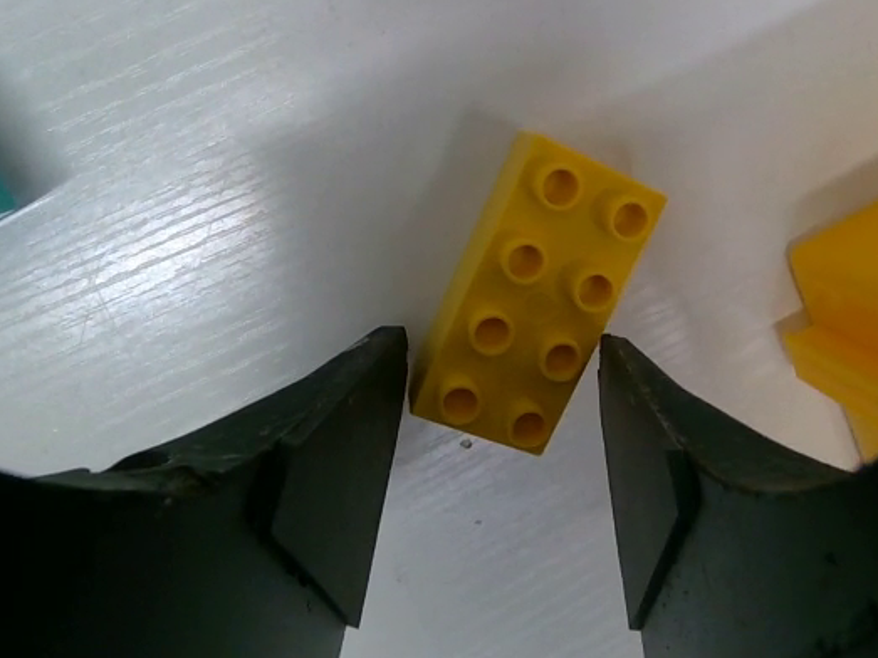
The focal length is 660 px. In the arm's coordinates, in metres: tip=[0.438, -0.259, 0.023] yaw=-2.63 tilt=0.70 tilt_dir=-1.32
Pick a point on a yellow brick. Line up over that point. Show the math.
Yellow brick: pixel (538, 292)
Going straight down, the gripper lands at: (496, 348)
Error right in the picture ≈ 0.005 m
Error up in the picture ≈ 0.015 m
Picture right, in the arm's axes = (cos(yaw), sin(yaw)) = (cos(-2.63), sin(-2.63)) = (-0.872, -0.490)
Picture up, in the arm's axes = (-sin(yaw), cos(yaw)) = (0.490, -0.872)
Move = error right · picture right + error up · picture up = 0.005 · (-0.872, -0.490) + 0.015 · (0.490, -0.872) = (0.003, -0.016) m
New position = tip + move = (0.438, -0.259) + (0.003, -0.016) = (0.441, -0.275) m
Length of the move = √(0.003² + (-0.016)²) = 0.016 m
Lined up to begin with (within 0.02 m)? 0.016 < 0.02, so yes
